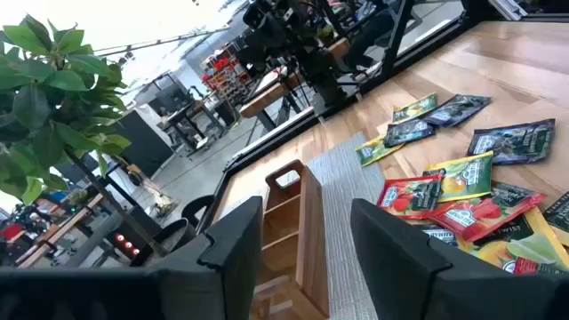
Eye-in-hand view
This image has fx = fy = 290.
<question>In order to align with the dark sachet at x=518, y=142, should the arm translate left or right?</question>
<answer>Going by the photo, right.</answer>
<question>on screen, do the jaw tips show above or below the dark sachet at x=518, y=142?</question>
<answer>The jaw tips appear below the dark sachet at x=518, y=142 in the frame.</answer>
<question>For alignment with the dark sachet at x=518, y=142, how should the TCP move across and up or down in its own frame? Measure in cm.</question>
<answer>Shift 23.9 centimetres right and 2.9 centimetres down.</answer>
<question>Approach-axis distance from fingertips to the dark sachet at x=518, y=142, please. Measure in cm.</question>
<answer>About 20.0 centimetres.</answer>
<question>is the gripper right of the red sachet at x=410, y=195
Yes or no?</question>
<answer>No</answer>
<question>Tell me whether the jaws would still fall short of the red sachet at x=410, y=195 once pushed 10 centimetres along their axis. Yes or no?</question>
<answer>Yes</answer>
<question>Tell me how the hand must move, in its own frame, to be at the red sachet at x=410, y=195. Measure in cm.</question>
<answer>It's 13.9 centimetres right, 10.0 centimetres down and 21.7 centimetres forward.</answer>
